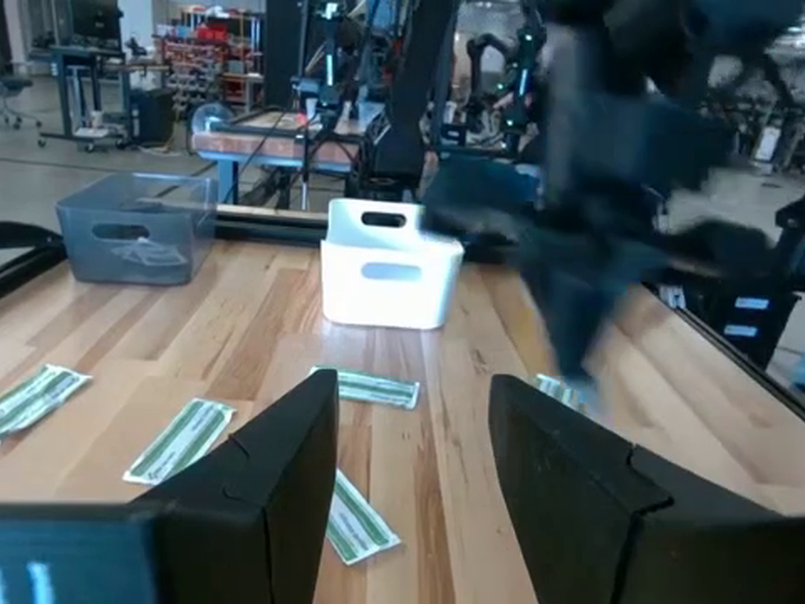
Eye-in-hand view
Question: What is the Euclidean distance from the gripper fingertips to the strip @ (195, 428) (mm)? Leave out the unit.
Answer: 303

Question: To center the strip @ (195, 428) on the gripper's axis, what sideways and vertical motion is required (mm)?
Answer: left by 135, down by 150

